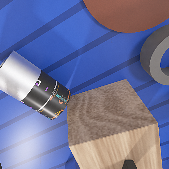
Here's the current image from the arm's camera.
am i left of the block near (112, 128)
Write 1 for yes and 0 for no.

1

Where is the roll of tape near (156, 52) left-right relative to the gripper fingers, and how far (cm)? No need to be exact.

right by 7 cm

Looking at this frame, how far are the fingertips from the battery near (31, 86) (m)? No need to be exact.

0.07 m

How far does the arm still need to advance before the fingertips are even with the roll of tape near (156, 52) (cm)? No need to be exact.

5 cm

